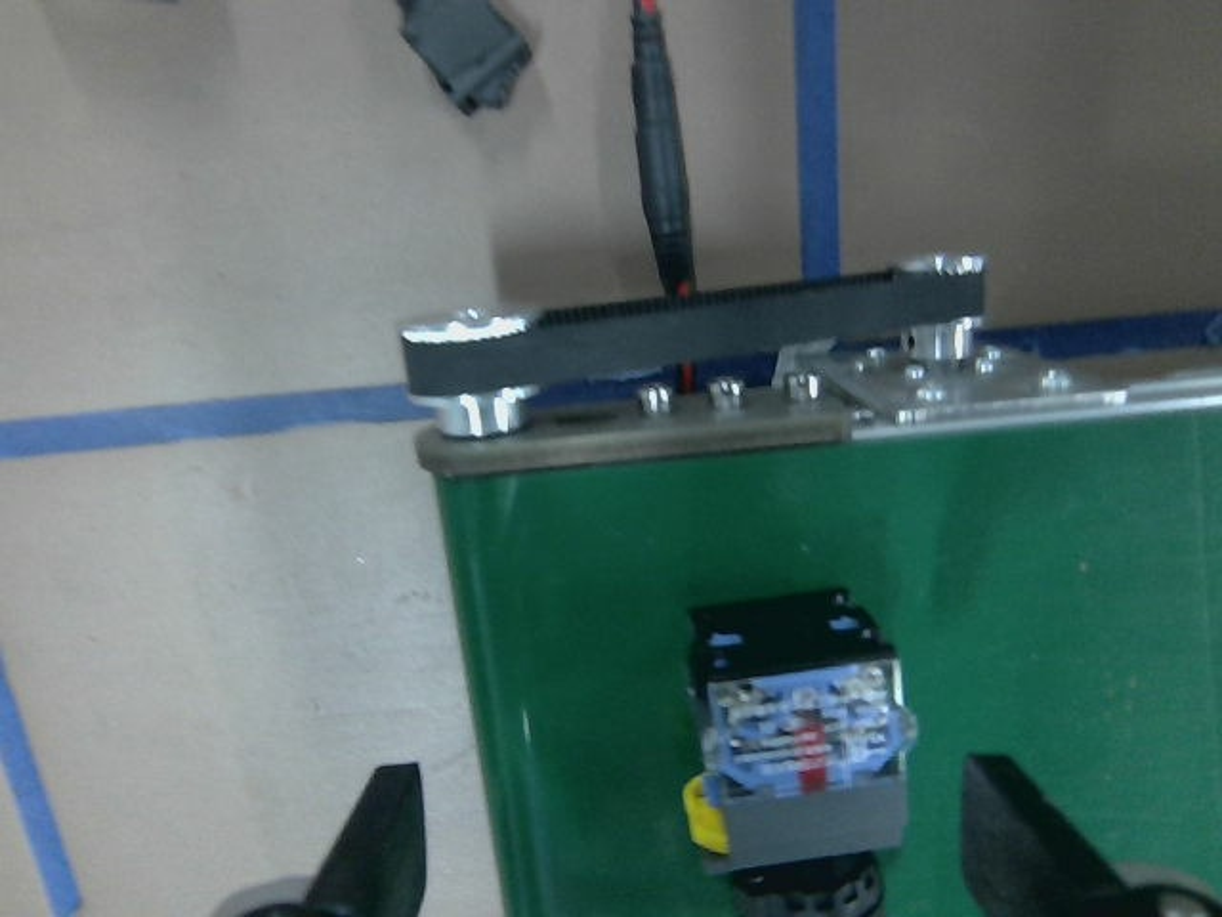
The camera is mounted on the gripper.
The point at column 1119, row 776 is 2.8 in above the work surface.
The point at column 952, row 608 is 2.8 in above the work surface.
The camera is 9.0 in above the work surface.
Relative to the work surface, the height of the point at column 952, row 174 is 0.0 in.
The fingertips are 3.7 in off the work surface.
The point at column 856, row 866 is 3.5 in above the work surface.
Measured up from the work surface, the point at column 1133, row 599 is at 2.8 in.
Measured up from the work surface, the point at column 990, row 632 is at 2.8 in.
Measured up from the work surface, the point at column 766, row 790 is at 3.6 in.
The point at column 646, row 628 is 2.8 in above the work surface.
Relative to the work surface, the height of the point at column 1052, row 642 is 2.8 in.
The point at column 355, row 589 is 0.0 in above the work surface.
